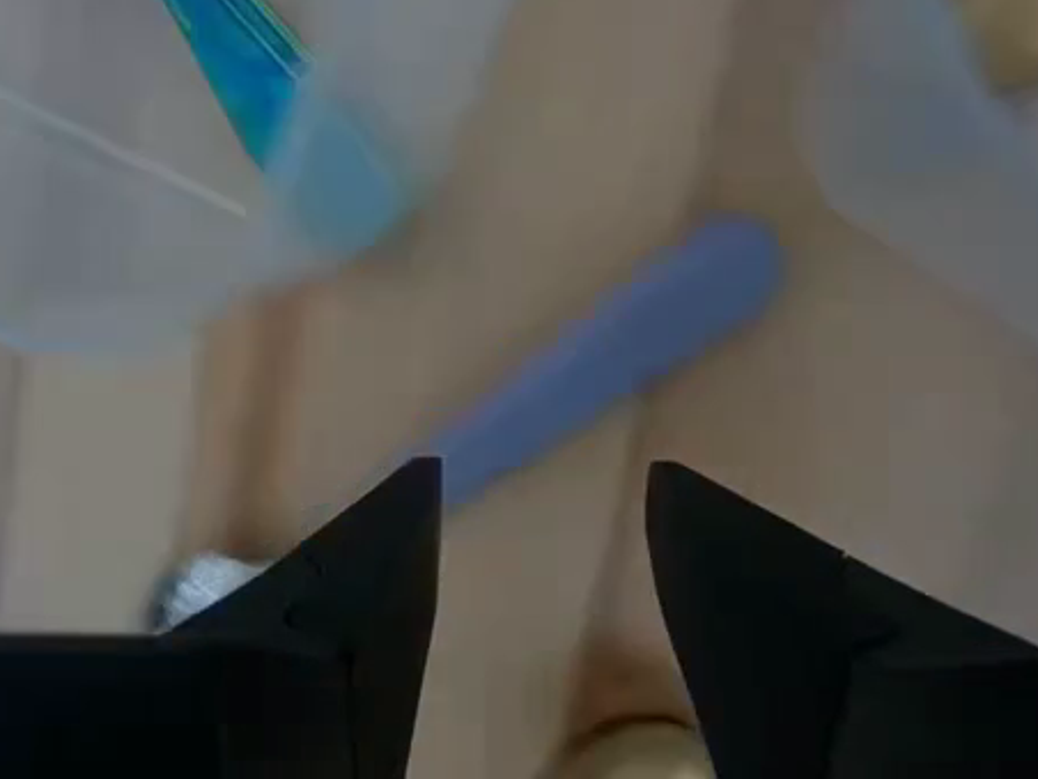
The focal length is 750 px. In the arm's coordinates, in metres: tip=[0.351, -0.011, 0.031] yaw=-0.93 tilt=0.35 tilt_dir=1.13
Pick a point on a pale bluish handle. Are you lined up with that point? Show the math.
Pale bluish handle: pixel (600, 378)
Where the gripper would land: (573, 463)
Error right in the image ≈ 0.005 m
Error up in the image ≈ 0.017 m
Image right, in the arm's axes = (cos(yaw), sin(yaw)) = (cos(-0.93), sin(-0.93)) = (0.598, -0.802)
Image up, in the arm's axes = (-sin(yaw), cos(yaw)) = (0.802, 0.598)
Move = error right * image right + error up * image up = 0.005 * (0.598, -0.802) + 0.017 * (0.802, 0.598) = (0.017, 0.006) m
New position = tip + move = (0.351, -0.011) + (0.017, 0.006) = (0.368, -0.005) m
Length of the move = sqrt(0.017^2 + 0.006^2) = 0.018 m
Lined up (within 0.02 m)? 0.018 < 0.02, so yes
